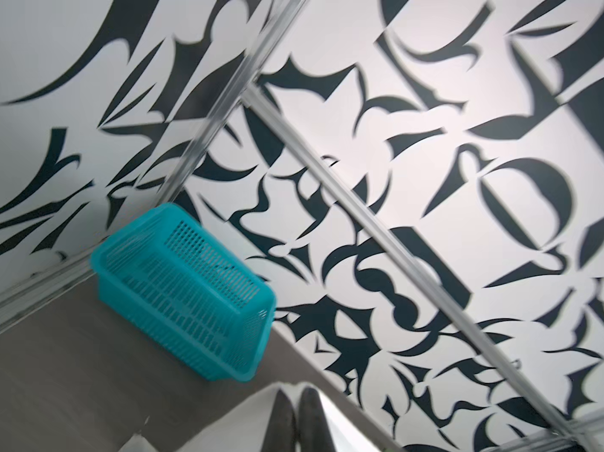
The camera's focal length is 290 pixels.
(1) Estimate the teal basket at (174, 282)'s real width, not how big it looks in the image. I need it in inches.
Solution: 9.8 inches.
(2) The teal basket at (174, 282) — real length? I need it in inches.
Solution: 14.1 inches.
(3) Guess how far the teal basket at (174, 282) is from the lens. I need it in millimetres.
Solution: 687 millimetres.
